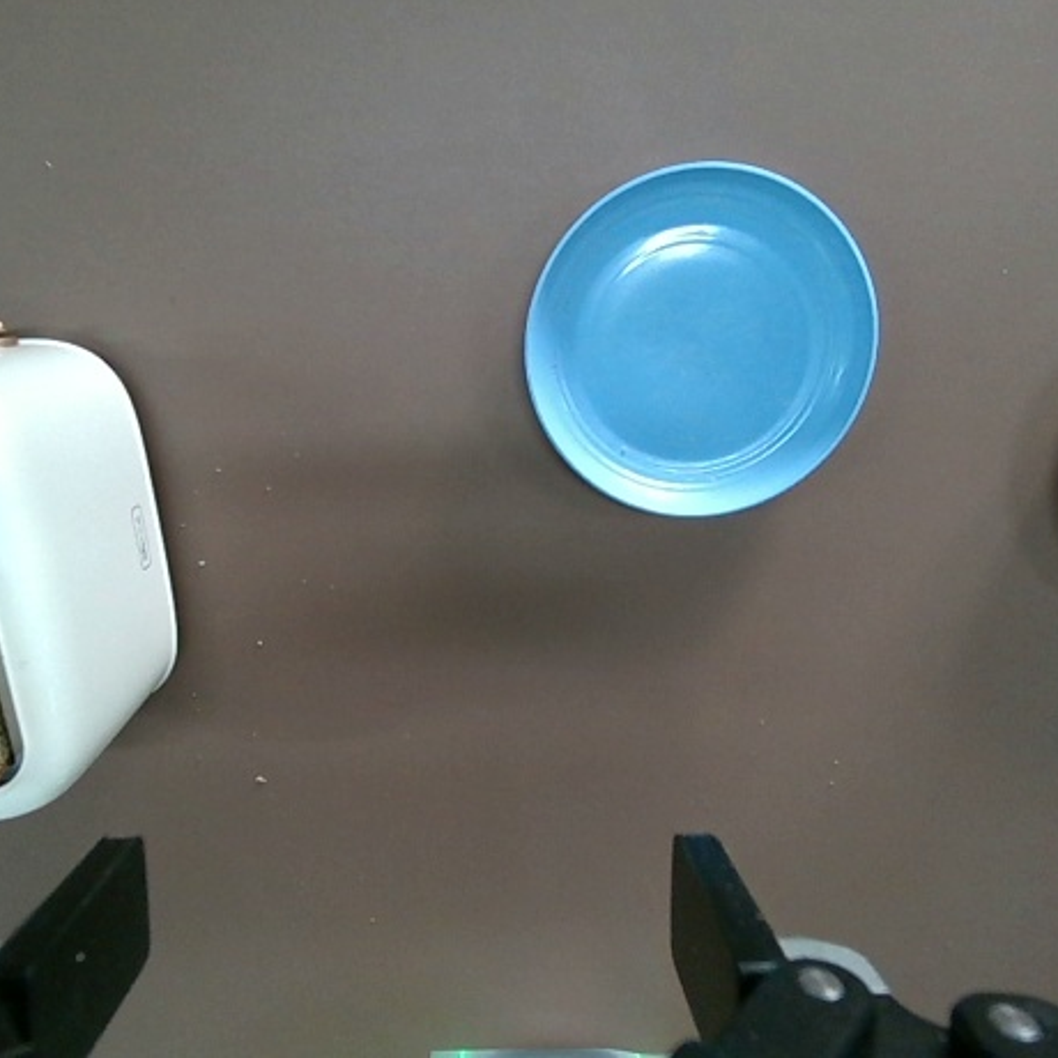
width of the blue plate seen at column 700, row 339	0.198 metres
